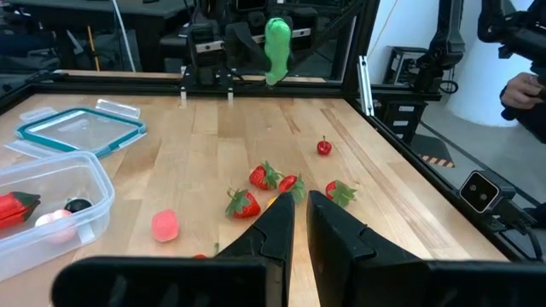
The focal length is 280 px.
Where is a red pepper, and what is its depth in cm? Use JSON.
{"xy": [20, 203], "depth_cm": 28.4}
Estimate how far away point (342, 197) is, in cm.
35.2
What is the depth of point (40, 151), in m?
0.405
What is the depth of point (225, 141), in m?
0.484
